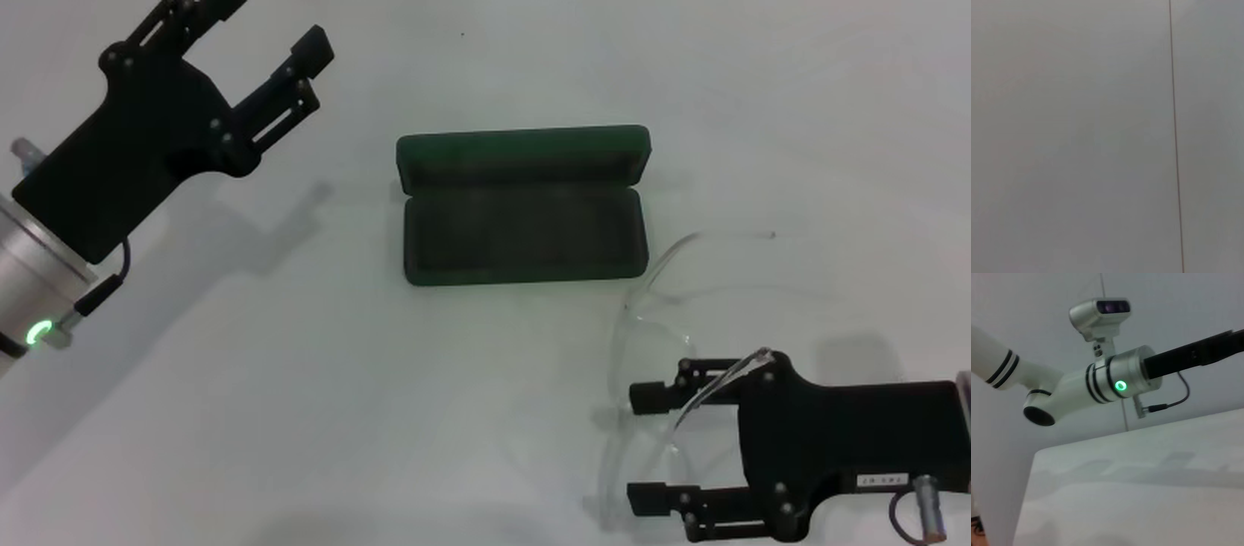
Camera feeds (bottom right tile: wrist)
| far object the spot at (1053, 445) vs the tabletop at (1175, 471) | spot at (1053, 445) |
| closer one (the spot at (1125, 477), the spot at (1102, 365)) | spot at (1102, 365) |
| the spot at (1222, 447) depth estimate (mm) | 605 |
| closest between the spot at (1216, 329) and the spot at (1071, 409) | spot at (1071, 409) |
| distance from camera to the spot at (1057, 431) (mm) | 805 |
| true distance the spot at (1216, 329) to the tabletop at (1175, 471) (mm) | 410 |
